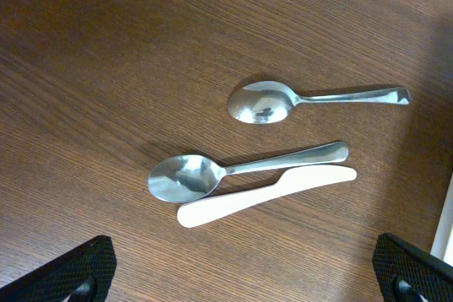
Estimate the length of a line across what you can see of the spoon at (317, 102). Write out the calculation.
True size ≈ 18.9 cm
Endpoints: (228, 102), (408, 102)
Size in pixels = 408 - 228 = 180 px
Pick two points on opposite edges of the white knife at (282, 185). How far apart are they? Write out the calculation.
True size ≈ 16.6 cm
Endpoints: (177, 217), (345, 167)
Size in pixels = √((345 - 177)² + (217 - 167)²) = 175 px
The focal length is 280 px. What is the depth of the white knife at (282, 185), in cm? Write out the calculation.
Distance = focal length · true size / size in pixels = 280 · 16.6 / 175 = 26.6 cm
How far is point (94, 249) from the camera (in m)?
0.083
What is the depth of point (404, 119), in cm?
28.4
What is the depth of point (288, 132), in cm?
26.9
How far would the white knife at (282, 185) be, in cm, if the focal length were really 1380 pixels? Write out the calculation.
Distance = focal length · true size / size in pixels = 1380 · 16.6 / 175 = 130.9 cm
